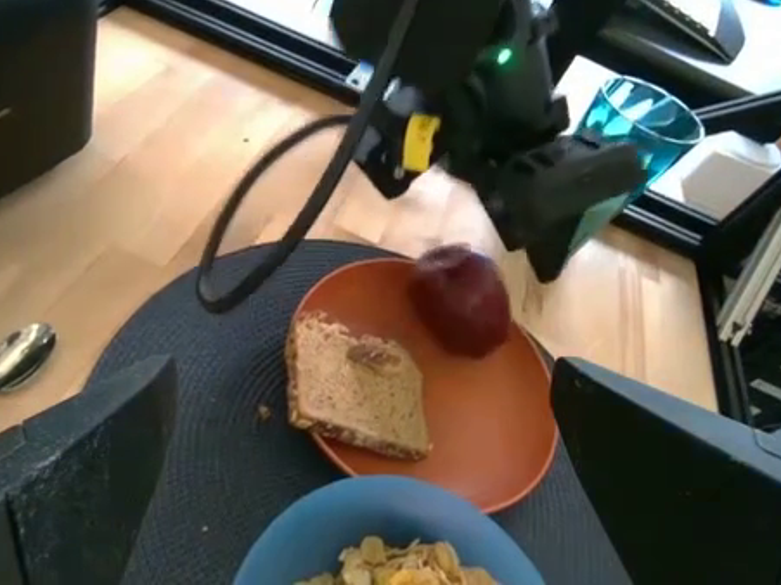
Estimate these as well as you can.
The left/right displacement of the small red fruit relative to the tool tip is 3.7 inches right.
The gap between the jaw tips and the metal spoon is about 11.8 inches.
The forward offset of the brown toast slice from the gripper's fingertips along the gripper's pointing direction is 8.8 inches.
